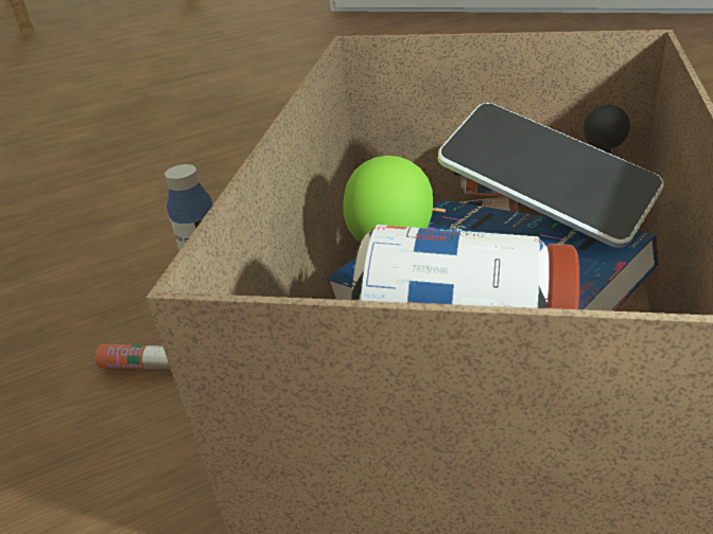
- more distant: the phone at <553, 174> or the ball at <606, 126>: The ball.
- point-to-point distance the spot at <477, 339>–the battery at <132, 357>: 39.8 centimeters.
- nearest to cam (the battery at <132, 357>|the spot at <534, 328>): The spot at <534, 328>.
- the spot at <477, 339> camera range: 30.9 centimeters.
